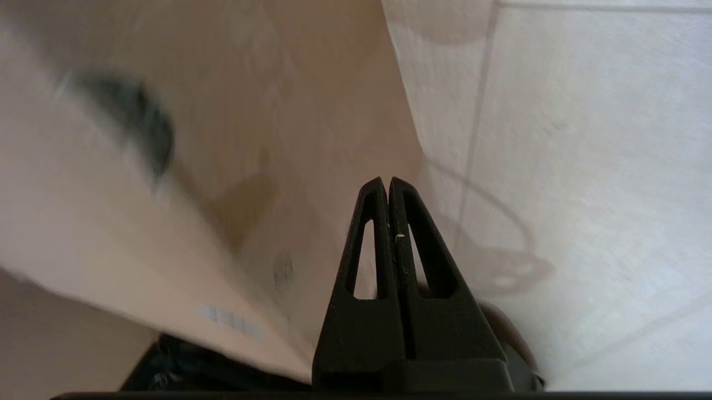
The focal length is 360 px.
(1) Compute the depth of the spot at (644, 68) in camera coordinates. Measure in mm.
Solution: 165 millimeters.
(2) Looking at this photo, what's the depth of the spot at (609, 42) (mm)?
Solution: 161 millimeters.
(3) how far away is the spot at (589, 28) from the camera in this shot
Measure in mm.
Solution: 159 millimeters.
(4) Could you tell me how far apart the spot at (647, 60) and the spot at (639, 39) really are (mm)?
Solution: 13 millimeters.
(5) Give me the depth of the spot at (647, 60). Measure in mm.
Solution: 162 millimeters.
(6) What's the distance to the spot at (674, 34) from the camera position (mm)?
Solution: 150 millimeters.
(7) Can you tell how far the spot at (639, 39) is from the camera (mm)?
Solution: 156 millimeters.
